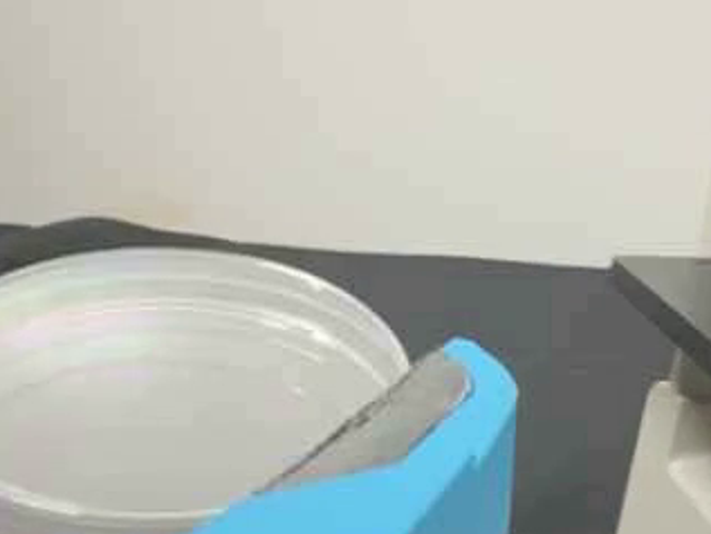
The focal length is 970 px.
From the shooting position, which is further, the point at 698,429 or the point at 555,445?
the point at 555,445

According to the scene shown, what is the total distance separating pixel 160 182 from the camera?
3.550 ft

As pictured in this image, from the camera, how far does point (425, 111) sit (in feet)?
3.336

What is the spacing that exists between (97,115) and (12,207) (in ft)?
0.474

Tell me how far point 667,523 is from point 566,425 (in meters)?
0.252

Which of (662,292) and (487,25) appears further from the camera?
(487,25)

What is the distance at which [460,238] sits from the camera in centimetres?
105.4

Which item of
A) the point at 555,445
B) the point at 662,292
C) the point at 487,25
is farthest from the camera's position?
the point at 487,25

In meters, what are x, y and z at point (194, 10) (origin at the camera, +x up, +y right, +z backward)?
(0.259, -0.159, -1.018)

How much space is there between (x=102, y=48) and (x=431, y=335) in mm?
476

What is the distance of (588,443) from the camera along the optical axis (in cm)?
65.1

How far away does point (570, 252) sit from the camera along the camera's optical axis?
41.03 inches

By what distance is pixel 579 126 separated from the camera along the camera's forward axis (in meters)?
1.000

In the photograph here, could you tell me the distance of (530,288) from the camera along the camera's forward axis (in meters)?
0.964

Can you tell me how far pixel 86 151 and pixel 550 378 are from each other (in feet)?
1.910

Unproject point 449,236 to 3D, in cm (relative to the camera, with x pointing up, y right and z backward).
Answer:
(3.3, 10.2, -105.5)

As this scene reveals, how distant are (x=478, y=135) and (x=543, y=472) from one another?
48.5 centimetres

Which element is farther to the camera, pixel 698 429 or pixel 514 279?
pixel 514 279

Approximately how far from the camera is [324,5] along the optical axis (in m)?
0.999

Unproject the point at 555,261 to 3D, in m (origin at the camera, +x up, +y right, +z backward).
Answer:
(0.006, 0.218, -1.048)

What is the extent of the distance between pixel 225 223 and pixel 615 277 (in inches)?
28.31

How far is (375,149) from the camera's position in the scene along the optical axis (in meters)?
1.036

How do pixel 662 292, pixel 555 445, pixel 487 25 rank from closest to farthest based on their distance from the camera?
1. pixel 662 292
2. pixel 555 445
3. pixel 487 25
